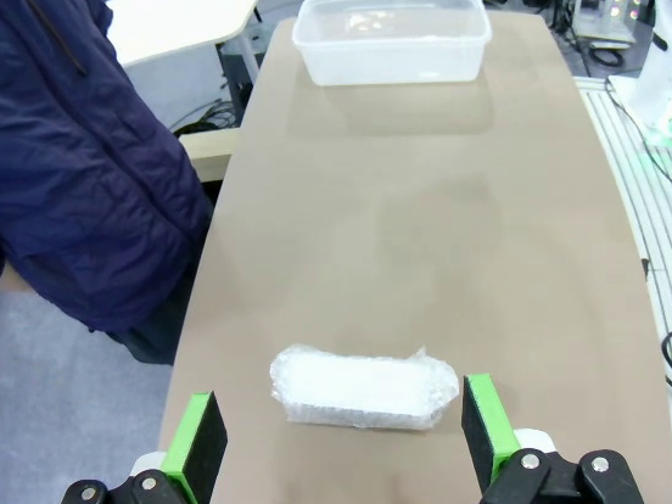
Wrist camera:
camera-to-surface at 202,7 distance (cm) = 107.9
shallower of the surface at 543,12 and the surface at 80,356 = surface at 80,356
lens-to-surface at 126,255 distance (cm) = 58.7
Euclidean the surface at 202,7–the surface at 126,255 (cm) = 85.4
